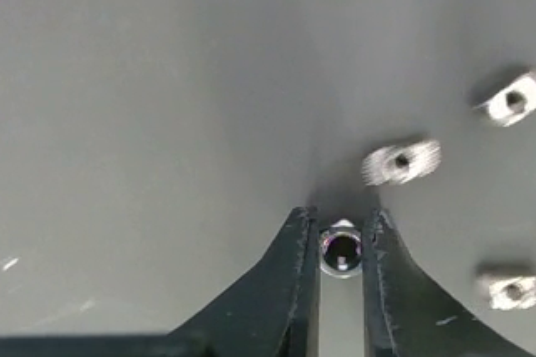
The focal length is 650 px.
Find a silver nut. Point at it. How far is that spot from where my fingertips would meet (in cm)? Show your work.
Where the fingertips would meet: at (341, 225), depth ≈ 14.9 cm
Silver nut: at (393, 164), depth ≈ 14.7 cm
Forward = object depth − fingertip depth = 14.7 − 14.9 = -0.2 cm
Right of the fingertips ≈ 1.2 cm
Down from the fingertips ≈ -1.4 cm
Straight-line distance = √(forward² + right² + down²) = √((-0.2)² + 1.2² + (-1.4)²) = 1.9 cm
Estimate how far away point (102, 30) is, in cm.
14.1
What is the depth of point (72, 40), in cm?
14.2
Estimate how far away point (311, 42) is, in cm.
14.0
